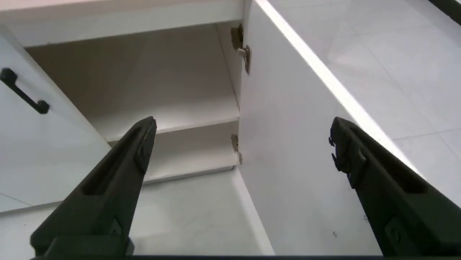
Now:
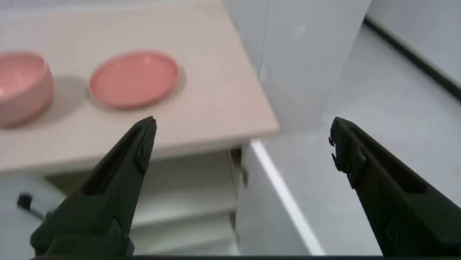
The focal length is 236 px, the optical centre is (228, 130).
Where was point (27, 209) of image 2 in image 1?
[15, 90]
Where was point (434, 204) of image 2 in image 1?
on the gripper
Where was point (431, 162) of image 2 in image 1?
[438, 99]
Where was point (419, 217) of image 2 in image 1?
on the gripper
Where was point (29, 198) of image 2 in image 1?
[13, 74]
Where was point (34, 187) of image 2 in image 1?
[17, 61]
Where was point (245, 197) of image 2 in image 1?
[247, 90]
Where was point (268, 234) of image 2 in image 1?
[273, 109]
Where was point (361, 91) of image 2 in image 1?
[369, 32]
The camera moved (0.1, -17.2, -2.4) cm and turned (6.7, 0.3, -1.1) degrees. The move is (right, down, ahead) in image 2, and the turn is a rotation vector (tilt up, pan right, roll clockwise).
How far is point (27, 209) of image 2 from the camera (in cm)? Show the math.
Match in image 1: (15, 90)
Lens distortion: small
Corrected for the turn = (15, 90) rotated by (-6.7, -0.3, 1.1) degrees = (16, 114)
Shift in y = 114 - 209 = -95 px
Pixels from centre = 114 - 130 = -16 px
Depth = (focal length * move down - pixels from centre * move ahead) / shift = (236 * (-17.2) - (-16) * (-2.4)) / (-95) = (-4059.2 - 38.4) / (-95) = -4097.6 / (-95) = 43.1 cm
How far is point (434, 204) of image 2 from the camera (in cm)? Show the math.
Match in image 1: it moves with the camera, so can't triangulate
Depth by eye ≈ 7.2 cm
